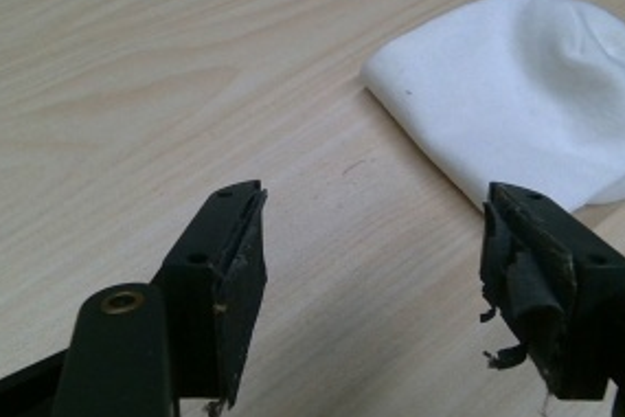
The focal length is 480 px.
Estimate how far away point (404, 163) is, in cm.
15.8
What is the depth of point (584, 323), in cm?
7.2
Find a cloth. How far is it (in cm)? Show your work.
Location: (525, 88)
Edge pixels: (457, 8), (622, 199)
Apparent span = sqrt((622 - 457)^2 + (199 - 8)^2) = 252 px
True span ≈ 8.6 cm
Depth = focal length * true span / apparent span = 480 * 8.6 / 252 = 16.4 cm
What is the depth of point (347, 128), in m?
0.16
